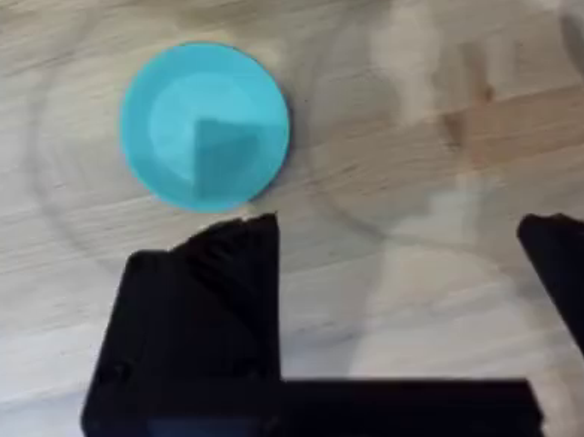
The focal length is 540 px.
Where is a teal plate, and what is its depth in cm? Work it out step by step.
Position in the image: (206, 124)
Opposite edges: (121, 127), (289, 127)
Size in pixels = 289 − 121 = 168 px
Real size ≈ 11.4 cm
Distance = focal length × real size / size in pixels = 540 × 11.4 / 168 = 36.6 cm
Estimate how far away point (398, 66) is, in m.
0.381
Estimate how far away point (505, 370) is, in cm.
43.8
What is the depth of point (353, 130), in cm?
38.7
